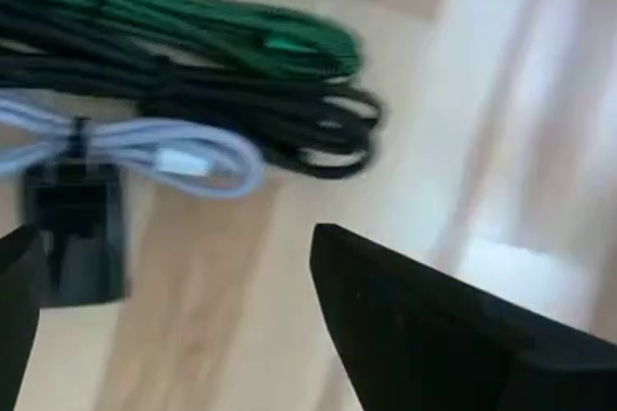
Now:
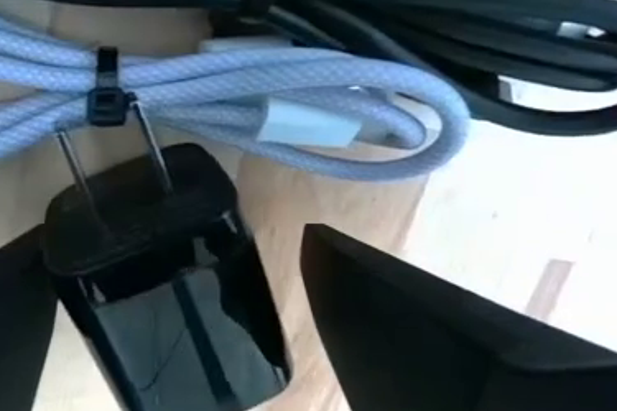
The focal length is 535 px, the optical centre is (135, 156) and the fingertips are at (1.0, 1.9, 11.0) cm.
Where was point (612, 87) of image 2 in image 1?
[350, 154]
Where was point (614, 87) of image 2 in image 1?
[351, 154]
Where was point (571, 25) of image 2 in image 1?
[328, 121]
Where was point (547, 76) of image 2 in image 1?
[315, 146]
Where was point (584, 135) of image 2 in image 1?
[342, 179]
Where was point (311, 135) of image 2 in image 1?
[183, 167]
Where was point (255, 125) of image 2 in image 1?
[154, 161]
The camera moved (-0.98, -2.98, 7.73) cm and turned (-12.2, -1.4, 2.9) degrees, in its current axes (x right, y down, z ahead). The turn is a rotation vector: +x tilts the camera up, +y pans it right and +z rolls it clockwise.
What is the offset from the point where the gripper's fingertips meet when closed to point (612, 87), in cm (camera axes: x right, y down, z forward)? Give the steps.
Same point in image 1: (350, 154)
Lens distortion: small
With the camera's turn undone = (350, 154) rotated by (12.2, 1.4, -2.9) degrees = (368, 26)
Disparity in x = 368 − 612 = -244 px
Pixels from centre = 368 − 135 = 233 px
Depth = (focal length × move right − pixels from centre × move ahead) ÷ disparity = (535 × (-0.98) − 233 × 7.73) ÷ (-244) = (-524.3 − 1801.09) ÷ (-244) = -2325.39 ÷ (-244) = 9.5 cm
Right of the camera = (x − centre x) × depth ÷ focal length = (612 − 135) × 9.5 ÷ 535 = 8.5 cm
Down from the camera = (y − centre y) × depth ÷ focal length = (87 − 156) × 9.5 ÷ 535 = -1.2 cm
Offset = (right, down, depth) − fingertips = (8.5, -1.2, 9.5) − (1.0, 1.9, 11.0) = (7.5, -3.1, -1.5) cm
If I closed now, would that point be between the fingertips? no
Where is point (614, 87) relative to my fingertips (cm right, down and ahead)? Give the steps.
Same point in image 1: (351, 154)
Lens distortion: small
With the camera's turn undone = (351, 154) rotated by (12.2, 1.4, -2.9) degrees = (369, 26)
Disparity in x = 369 − 614 = -245 px
Pixels from centre = 369 − 135 = 234 px
Depth = (focal length × move right − pixels from centre × move ahead) ÷ disparity = (535 × (-0.98) − 234 × 7.73) ÷ (-245) = (-524.3 − 1808.82) ÷ (-245) = -2333.12 ÷ (-245) = 9.5 cm
Right of the camera = (x − centre x) × depth ÷ focal length = (614 − 135) × 9.5 ÷ 535 = 8.5 cm
Down from the camera = (y − centre y) × depth ÷ focal length = (87 − 156) × 9.5 ÷ 535 = -1.2 cm
Offset = (right, down, depth) − fingertips = (8.5, -1.2, 9.5) − (1.0, 1.9, 11.0) = (7.5, -3.1, -1.5) cm
If I closed now, would that point be between the fingertips? no
